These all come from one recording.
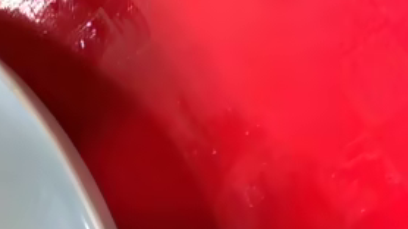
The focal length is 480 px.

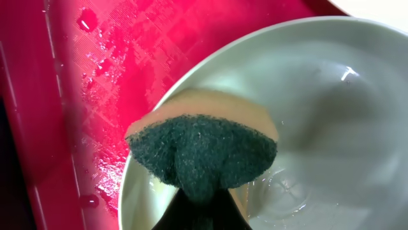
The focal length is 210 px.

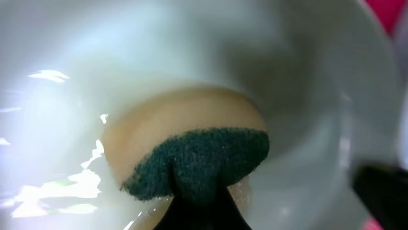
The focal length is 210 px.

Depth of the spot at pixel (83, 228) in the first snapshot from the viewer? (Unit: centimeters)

The distance from the camera to the spot at pixel (83, 228) in the first snapshot comes out to 9.6 cm.

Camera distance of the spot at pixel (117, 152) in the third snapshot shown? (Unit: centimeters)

The distance from the camera to the spot at pixel (117, 152) in the third snapshot shown is 8.7 cm.

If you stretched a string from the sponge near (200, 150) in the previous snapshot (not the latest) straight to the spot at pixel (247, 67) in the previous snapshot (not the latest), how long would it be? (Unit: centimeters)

Going straight from the sponge near (200, 150) in the previous snapshot (not the latest) to the spot at pixel (247, 67) in the previous snapshot (not the latest) covers 4.6 cm.

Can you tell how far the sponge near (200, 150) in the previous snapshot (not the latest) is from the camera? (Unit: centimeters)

From the lens, the sponge near (200, 150) in the previous snapshot (not the latest) is about 7.2 cm away.

